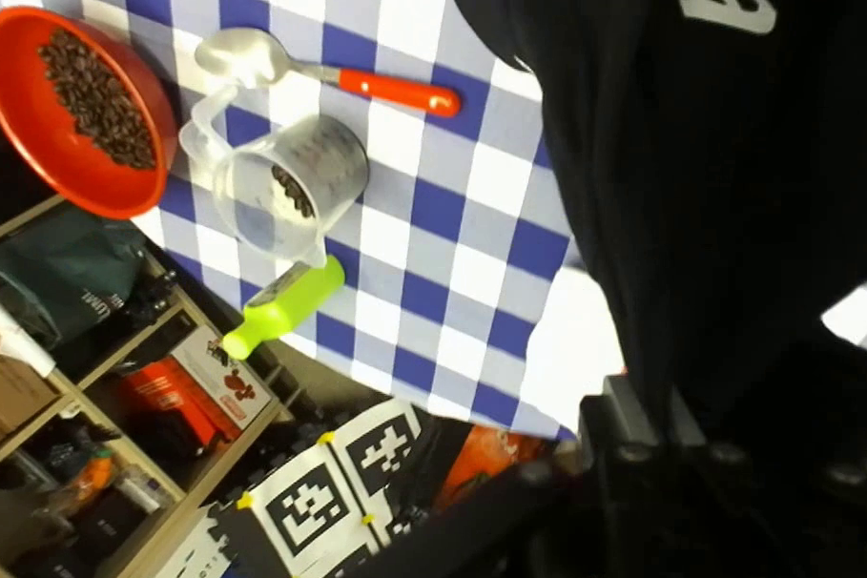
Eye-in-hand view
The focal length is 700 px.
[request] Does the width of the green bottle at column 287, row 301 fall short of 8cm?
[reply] Yes
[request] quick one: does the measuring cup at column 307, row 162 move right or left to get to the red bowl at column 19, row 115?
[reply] Left
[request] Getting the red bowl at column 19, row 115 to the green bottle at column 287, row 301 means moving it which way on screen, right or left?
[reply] Right
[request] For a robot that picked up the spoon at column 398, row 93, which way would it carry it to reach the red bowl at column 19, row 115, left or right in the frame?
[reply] Left
